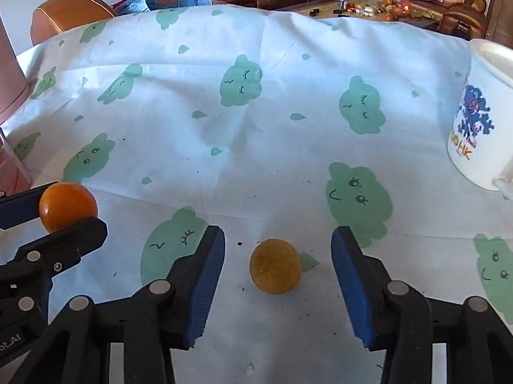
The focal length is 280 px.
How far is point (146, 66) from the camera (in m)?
0.292
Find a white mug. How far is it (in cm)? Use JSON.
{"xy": [503, 128], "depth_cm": 14.5}
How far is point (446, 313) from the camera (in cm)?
6.3
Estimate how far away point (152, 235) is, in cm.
15.7
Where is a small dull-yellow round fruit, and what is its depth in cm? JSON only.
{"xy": [275, 273], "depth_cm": 12.5}
